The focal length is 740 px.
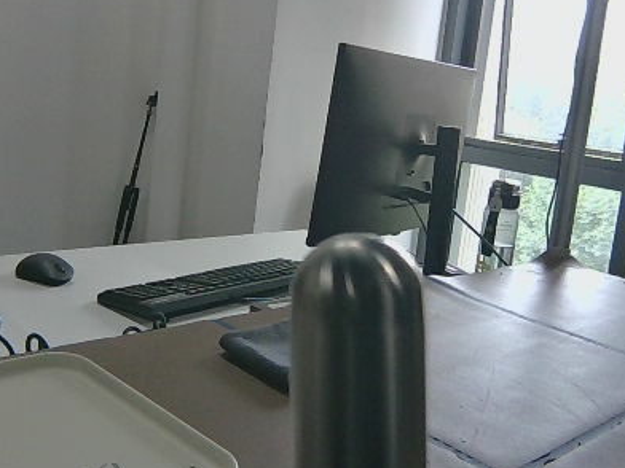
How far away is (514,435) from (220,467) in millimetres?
272

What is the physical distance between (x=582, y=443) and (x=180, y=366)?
376mm

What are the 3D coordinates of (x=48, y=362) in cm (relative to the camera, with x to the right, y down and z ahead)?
(-24.2, 11.8, 68.8)

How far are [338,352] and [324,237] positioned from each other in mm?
1048

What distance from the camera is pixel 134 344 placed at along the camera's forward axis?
77.3 cm

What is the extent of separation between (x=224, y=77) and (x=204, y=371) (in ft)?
6.861

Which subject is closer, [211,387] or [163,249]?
[211,387]

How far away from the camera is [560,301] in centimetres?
112.9

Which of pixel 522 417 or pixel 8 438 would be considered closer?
pixel 8 438

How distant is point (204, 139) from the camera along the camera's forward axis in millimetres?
2768

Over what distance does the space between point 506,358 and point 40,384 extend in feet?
1.651

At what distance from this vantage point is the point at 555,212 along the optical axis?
4.669 feet

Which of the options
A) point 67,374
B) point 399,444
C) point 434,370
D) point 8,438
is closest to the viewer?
point 399,444

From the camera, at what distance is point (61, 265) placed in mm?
1275

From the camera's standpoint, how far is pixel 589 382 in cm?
81.8

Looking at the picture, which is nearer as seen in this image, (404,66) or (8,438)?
(8,438)

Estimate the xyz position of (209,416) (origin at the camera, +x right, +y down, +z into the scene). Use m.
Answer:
(-0.087, 0.154, 0.638)

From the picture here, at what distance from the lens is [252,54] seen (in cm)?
258.7

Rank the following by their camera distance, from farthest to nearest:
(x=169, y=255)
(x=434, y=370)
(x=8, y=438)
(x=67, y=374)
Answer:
(x=169, y=255) → (x=434, y=370) → (x=67, y=374) → (x=8, y=438)

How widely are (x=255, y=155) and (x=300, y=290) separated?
2.515m

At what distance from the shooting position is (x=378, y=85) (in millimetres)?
1210

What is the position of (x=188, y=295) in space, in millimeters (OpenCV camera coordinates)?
(-197, 98, 1190)

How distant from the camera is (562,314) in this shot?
106.3 centimetres
